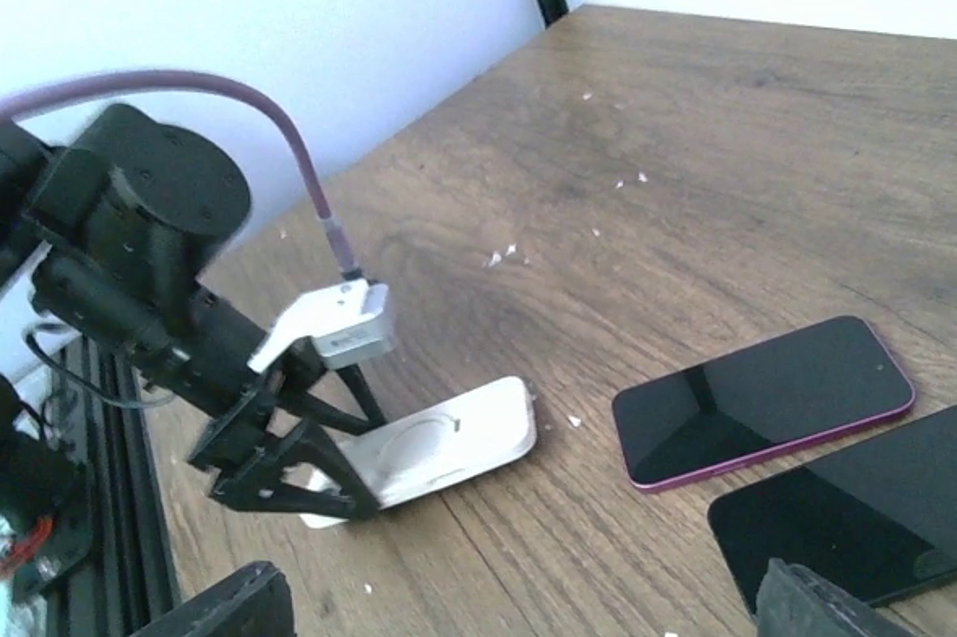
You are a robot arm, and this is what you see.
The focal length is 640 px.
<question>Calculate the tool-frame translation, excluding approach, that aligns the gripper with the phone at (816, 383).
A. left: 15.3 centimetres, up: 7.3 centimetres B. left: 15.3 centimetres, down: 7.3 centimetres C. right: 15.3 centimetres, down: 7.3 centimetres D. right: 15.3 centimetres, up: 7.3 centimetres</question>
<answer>C</answer>
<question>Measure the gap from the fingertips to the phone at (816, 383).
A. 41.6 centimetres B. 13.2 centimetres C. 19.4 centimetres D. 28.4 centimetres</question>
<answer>D</answer>
